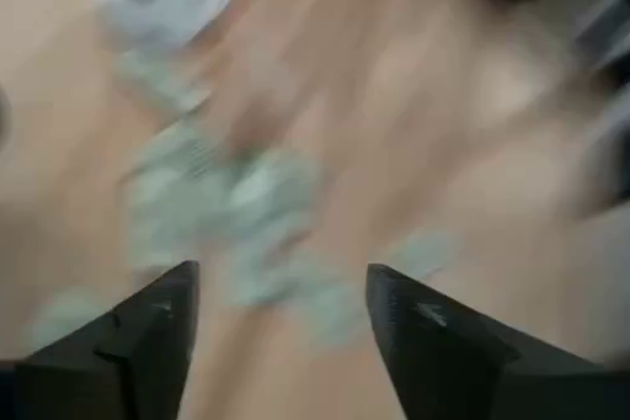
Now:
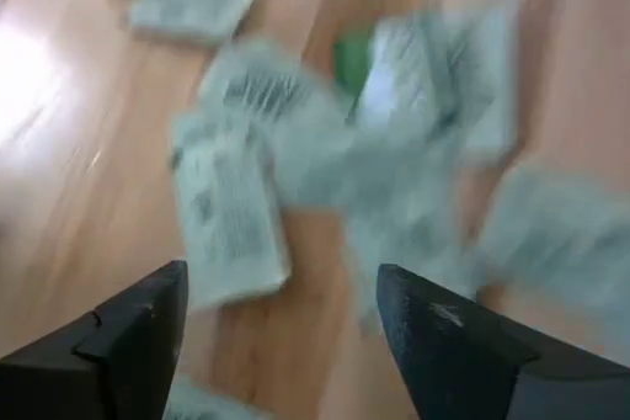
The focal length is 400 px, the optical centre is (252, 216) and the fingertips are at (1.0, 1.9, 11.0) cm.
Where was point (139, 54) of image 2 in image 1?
[117, 98]
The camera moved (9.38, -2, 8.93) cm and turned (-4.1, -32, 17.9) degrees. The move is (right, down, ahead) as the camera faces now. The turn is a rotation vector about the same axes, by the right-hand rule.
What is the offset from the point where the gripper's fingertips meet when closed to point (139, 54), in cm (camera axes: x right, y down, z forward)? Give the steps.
Match in image 1: (117, 98)
Lens distortion: small
With the camera's turn undone = (117, 98) rotated by (4.1, 32, -17.9) degrees = (309, 84)
Disparity in x = 309 - 139 = 170 px
Pixels from centre = 309 - 252 = 57 px
Depth = (focal length * move right - pixels from centre * move ahead) / disparity = (400 * 9.38 - 57 * 8.93) / 170 = (3752 - 509.01) / 170 = 3242.99 / 170 = 19.1 cm
Right of the camera = (x - centre x) * depth / focal length = (139 - 252) * 19.1 / 400 = -5.4 cm
Down from the camera = (y - centre y) * depth / focal length = (54 - 216) * 19.1 / 400 = -7.7 cm
From the fingertips = (right, down, depth) - fingertips = (-5.4, -7.7, 19.1) - (1.0, 1.9, 11.0) = (-6.4, -9.6, 8.1) cm
Between the fingers? no
